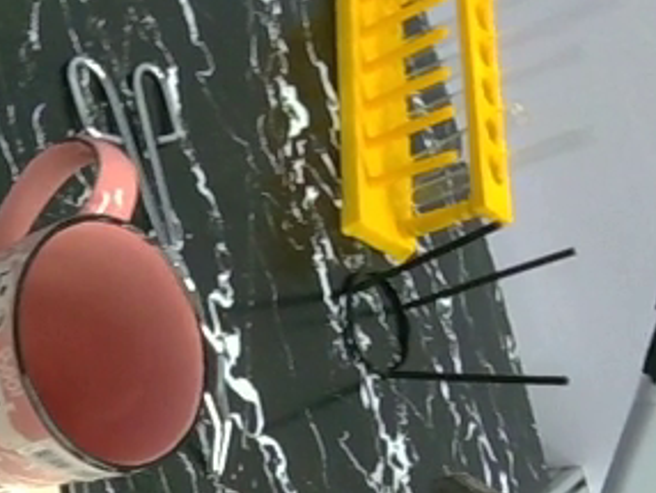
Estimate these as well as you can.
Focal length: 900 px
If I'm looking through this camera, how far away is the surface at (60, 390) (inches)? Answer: approximately 13.9 inches
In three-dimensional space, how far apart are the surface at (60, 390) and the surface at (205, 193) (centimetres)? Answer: approximately 21.2 centimetres
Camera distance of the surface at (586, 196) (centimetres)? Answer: approximately 87.7 centimetres
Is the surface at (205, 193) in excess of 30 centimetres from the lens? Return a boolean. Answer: true
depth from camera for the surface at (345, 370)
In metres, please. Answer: approximately 0.614 metres
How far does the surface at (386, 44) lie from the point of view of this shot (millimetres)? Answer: approximately 736 millimetres
